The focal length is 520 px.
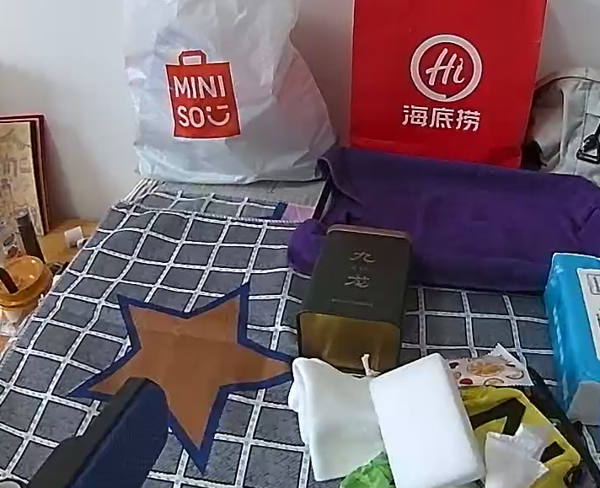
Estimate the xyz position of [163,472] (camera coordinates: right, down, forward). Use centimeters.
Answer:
(-10.1, 15.9, 33.3)

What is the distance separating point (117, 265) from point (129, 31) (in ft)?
0.92

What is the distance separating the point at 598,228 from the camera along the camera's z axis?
524mm

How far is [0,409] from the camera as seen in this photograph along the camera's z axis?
36.0 cm

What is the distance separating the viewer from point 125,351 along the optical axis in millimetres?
426

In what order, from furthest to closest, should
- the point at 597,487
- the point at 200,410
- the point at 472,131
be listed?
the point at 472,131 > the point at 200,410 > the point at 597,487

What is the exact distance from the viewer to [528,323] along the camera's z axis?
442 mm

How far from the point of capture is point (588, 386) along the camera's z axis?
32.0 cm

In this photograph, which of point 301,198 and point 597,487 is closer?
point 597,487

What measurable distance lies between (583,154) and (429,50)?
0.24m

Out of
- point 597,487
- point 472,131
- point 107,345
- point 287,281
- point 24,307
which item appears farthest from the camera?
point 472,131

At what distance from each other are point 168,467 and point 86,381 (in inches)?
4.33

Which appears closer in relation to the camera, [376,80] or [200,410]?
[200,410]

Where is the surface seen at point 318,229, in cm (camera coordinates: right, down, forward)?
(1.8, -1.4, 50.7)

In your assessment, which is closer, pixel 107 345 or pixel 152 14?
pixel 107 345

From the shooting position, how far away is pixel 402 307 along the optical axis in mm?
387

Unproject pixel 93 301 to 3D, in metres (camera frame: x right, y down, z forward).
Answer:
(-0.201, 0.055, 0.470)

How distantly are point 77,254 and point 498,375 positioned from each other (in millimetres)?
431

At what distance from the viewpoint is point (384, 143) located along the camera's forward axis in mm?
651

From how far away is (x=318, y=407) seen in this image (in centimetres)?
32.7

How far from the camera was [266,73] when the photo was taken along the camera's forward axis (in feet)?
1.75

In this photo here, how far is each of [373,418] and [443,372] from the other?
0.06 m

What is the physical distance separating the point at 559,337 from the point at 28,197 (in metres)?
0.88
